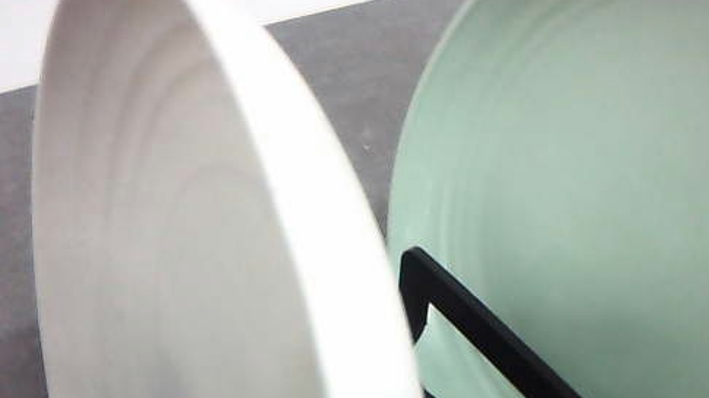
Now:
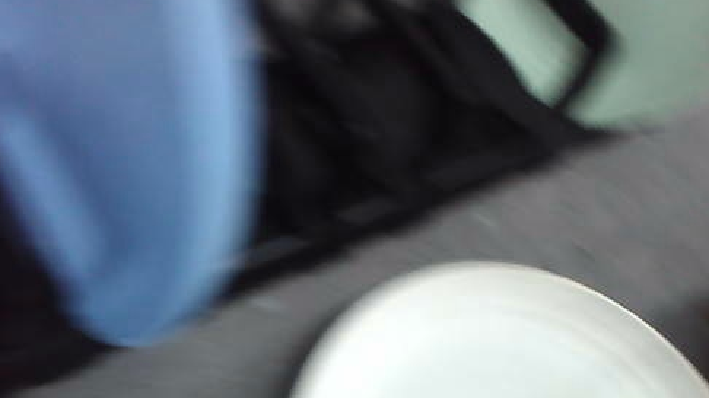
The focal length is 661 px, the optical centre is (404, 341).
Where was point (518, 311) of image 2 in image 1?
out of view
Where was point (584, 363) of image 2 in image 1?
out of view
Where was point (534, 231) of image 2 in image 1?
out of view
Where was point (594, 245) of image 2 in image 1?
out of view
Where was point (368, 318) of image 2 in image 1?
out of view
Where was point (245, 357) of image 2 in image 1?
out of view
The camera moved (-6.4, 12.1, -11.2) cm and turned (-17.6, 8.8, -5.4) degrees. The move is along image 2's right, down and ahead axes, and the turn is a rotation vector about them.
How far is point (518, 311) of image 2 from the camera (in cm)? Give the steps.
Same point in image 1: out of view, so can't triangulate
Depth ≈ 32.2 cm
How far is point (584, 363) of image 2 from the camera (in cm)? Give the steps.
Same point in image 1: out of view, so can't triangulate
Depth ≈ 32.4 cm
